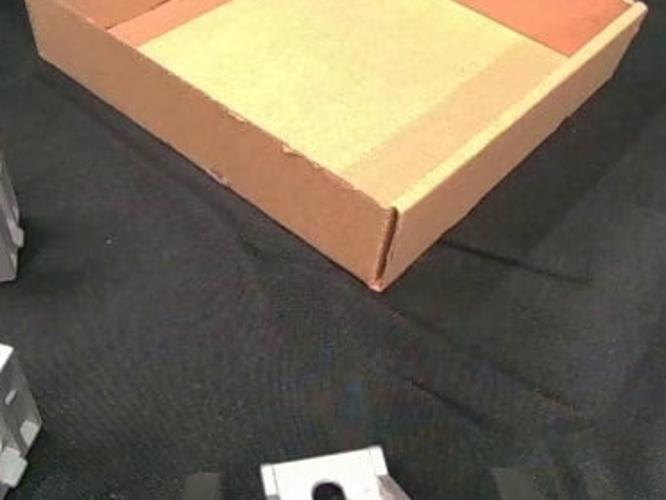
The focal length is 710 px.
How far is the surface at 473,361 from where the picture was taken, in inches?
The surface at 473,361 sits about 9.4in away.
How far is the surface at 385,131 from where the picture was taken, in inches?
The surface at 385,131 sits about 12.2in away.
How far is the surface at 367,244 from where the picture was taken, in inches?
The surface at 367,244 sits about 9.4in away.
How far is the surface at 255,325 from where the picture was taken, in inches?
The surface at 255,325 sits about 9.3in away.
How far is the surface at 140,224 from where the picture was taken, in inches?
The surface at 140,224 sits about 10.2in away.
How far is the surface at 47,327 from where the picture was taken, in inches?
The surface at 47,327 sits about 8.9in away.
